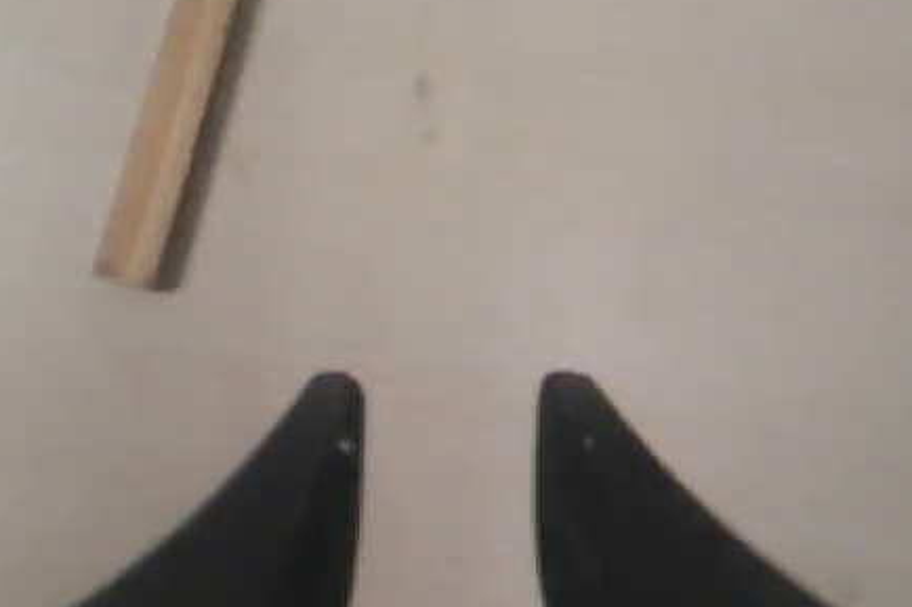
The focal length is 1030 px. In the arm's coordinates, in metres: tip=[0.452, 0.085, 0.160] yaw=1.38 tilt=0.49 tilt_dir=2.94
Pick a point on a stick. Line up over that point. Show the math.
Stick: at (156, 166)
Going straight down, the gripper lands at: (438, 372)
Offset right in the image ≈ -0.081 m
Offset up in the image ≈ 0.056 m
Image right, in the arm's axes = (cos(yaw), sin(yaw)) = (cos(1.38), sin(1.38)) = (0.190, 0.982)
Image up, in the arm's axes = (-sin(yaw), cos(yaw)) = (-0.982, 0.190)
Move = offset right * image right + offset up * image up = -0.081 * (0.190, 0.982) + 0.056 * (-0.982, 0.190) = (-0.070, -0.069) m
New position = tip + move = (0.452, 0.085) + (-0.070, -0.069) = (0.382, 0.016) m
Length of the move = sqrt((-0.070)^2 + (-0.069)^2) = 0.098 m
Lined up before moving (within 0.02 m)? 0.098 >= 0.02, so no
